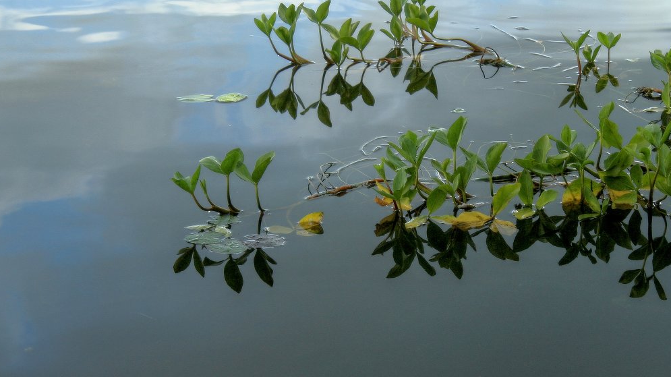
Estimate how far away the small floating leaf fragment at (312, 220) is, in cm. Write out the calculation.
Opposite edges: (297, 224), (323, 217)
Real size ≈ 4.1 cm
Size in pixels = √((323 − 297)² + (224 − 217)²) = 27 px
Focal length ≈ 2490 px
Distance = focal length × real size ÷ size in pixels = 2490 × 4.1 ÷ 27 = 378.1 cm
